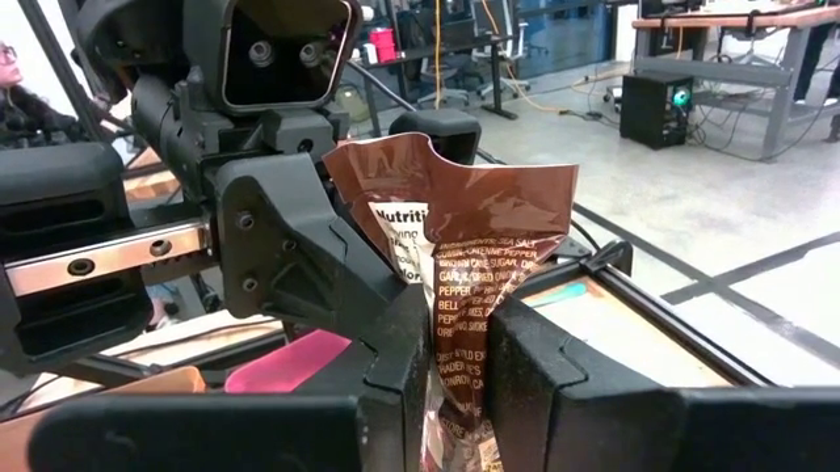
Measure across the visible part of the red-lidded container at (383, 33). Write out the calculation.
Physical size ≈ 28.8 cm
Edges: (380, 28), (385, 60)
Size in the image = √((385 - 380)² + (60 - 28)²) = 32 px
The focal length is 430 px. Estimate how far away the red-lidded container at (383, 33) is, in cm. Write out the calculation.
Depth = focal length × physical size / size in the image = 430 × 28.8 / 32 = 387.0 cm
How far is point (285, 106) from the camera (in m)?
0.154
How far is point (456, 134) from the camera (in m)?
0.191
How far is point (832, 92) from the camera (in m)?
2.847
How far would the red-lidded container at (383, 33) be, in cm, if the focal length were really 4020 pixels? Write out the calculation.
Depth = focal length × physical size / size in the image = 4020 × 28.8 / 32 = 3618.0 cm
